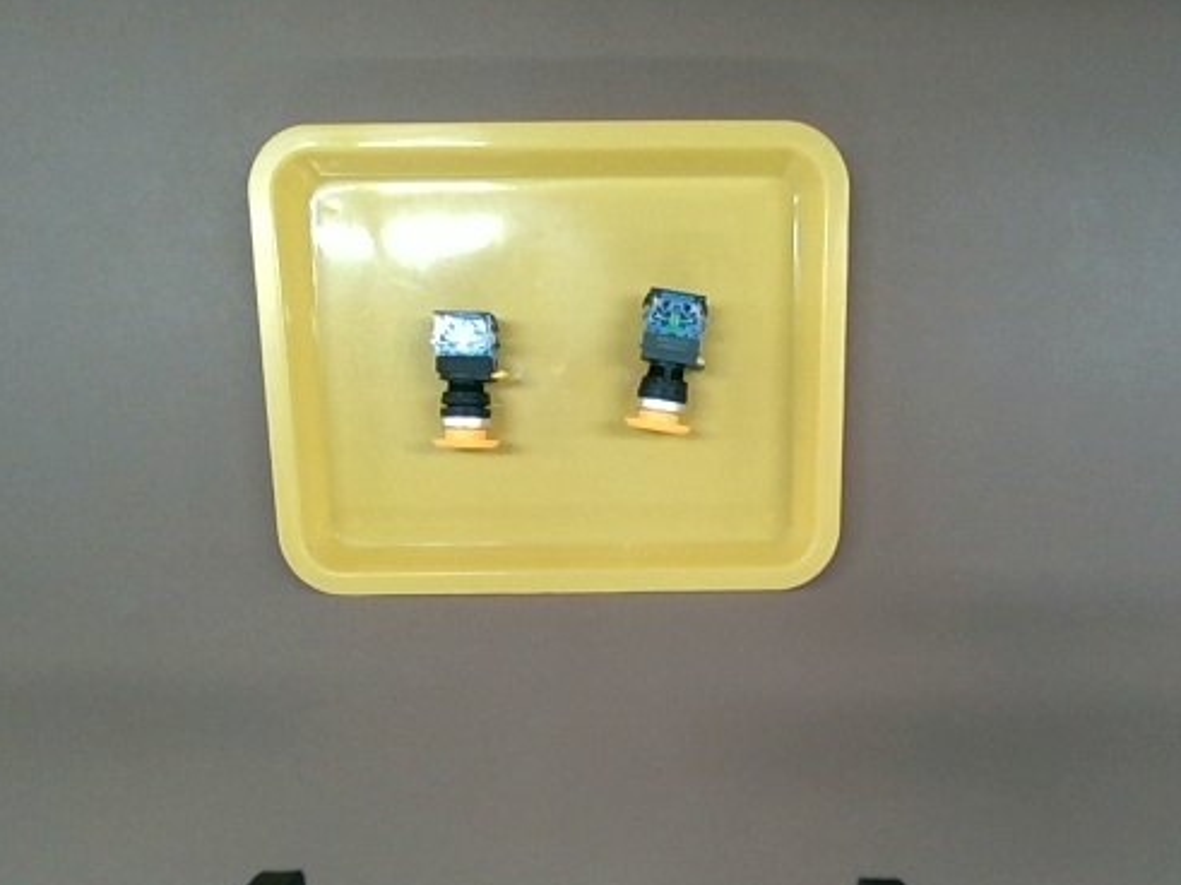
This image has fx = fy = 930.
Does the yellow tray measure wider than 200mm across?
=> Yes
depth of the yellow tray
Give it in millimetres. Roughly is fine.
=> ~547mm
